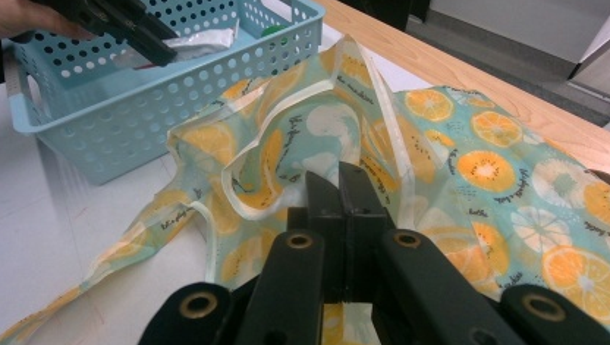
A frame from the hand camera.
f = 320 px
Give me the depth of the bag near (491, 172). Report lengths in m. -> 0.283 m
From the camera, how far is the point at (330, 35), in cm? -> 46.1 cm
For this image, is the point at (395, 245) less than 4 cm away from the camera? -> no
